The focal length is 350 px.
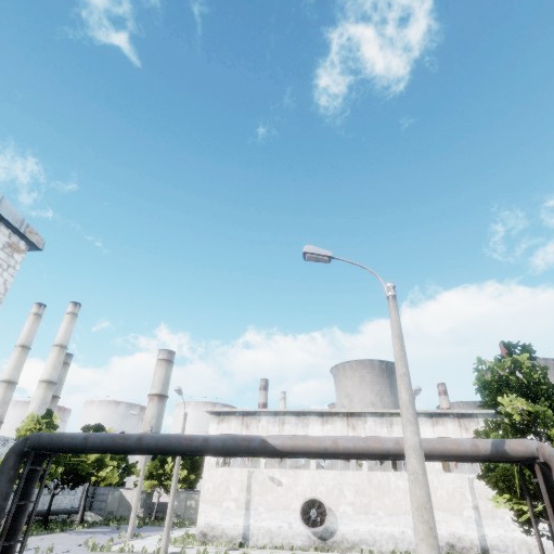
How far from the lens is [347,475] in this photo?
26.1m

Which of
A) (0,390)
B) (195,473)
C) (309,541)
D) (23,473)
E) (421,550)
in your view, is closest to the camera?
(421,550)

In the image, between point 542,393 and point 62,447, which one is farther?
point 542,393

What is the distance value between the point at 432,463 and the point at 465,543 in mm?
5307

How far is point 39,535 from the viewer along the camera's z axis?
28.4 m

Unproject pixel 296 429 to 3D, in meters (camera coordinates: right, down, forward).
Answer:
(1.68, 13.14, 28.45)

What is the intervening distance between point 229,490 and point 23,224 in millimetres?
24385

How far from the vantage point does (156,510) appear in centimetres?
4212

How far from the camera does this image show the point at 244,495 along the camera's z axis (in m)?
26.2

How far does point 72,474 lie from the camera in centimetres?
3333

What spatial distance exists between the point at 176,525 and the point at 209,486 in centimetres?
1598

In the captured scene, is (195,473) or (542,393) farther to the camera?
(195,473)

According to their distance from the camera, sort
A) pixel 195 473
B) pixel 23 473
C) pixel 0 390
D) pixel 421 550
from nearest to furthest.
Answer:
pixel 421 550, pixel 23 473, pixel 195 473, pixel 0 390

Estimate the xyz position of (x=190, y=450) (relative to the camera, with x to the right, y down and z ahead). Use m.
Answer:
(-2.75, 5.59, 10.69)

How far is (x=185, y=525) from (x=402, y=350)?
42.0 metres

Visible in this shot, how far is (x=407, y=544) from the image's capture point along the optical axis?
76.6 feet

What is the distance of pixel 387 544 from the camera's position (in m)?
23.5

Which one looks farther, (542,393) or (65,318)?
(65,318)

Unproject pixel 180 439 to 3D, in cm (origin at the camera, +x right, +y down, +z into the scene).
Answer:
(-309, 531, 1084)

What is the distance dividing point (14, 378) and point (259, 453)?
2539 inches

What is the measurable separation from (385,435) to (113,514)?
38.3 m

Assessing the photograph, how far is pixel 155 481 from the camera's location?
44.2 meters

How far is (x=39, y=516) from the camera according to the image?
35.6m
